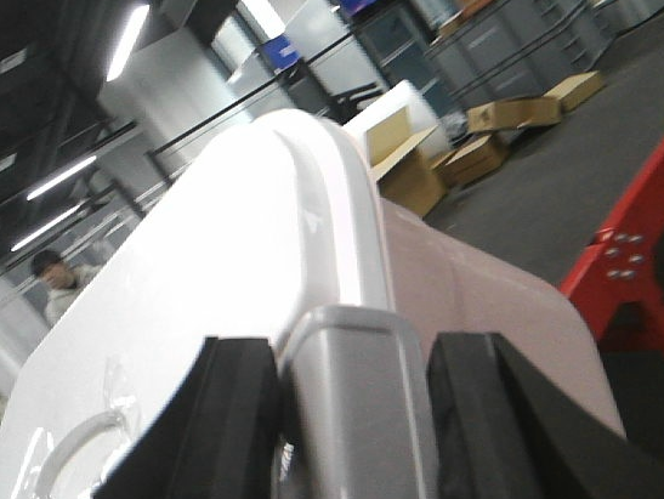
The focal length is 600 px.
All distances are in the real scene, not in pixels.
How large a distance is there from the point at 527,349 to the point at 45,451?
0.619 feet

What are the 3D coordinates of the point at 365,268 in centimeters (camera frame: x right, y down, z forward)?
(0.8, 0.5, 13.9)

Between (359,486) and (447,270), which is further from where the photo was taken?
(447,270)

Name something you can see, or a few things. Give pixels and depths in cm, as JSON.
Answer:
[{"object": "curved handle", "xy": [81, 453], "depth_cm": 21.1}]

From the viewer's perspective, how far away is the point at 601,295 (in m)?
0.93

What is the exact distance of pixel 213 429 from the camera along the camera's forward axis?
86 mm

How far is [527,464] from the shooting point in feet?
0.27

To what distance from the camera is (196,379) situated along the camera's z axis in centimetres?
9.7

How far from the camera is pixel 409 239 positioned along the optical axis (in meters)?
0.19

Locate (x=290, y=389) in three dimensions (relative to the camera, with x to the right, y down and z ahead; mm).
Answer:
(-7, 25, 109)

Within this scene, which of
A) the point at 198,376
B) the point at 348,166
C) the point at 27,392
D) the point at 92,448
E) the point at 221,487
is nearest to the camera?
the point at 221,487

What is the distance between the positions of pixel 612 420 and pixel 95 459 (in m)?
0.22

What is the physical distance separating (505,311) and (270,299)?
0.412 feet

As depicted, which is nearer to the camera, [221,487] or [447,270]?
[221,487]

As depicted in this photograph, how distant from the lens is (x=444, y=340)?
0.11 metres

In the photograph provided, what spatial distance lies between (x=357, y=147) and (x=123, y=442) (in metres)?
0.12

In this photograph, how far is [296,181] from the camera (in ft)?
0.52

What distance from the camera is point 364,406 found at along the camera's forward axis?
0.10m
